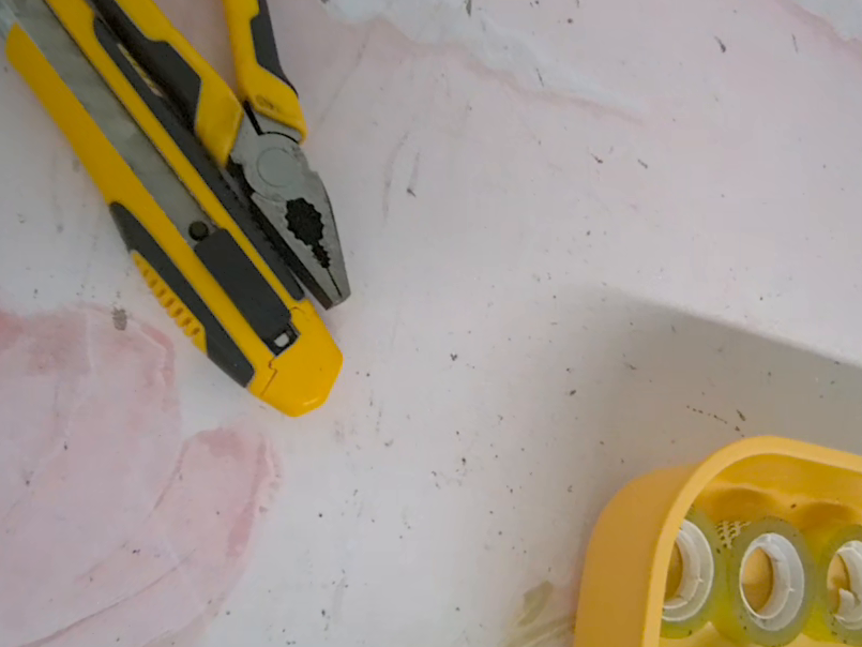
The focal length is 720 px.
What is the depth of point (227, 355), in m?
0.217
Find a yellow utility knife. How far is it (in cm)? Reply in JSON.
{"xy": [196, 241], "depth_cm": 21.8}
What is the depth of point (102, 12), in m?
0.217
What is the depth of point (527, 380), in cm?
27.7
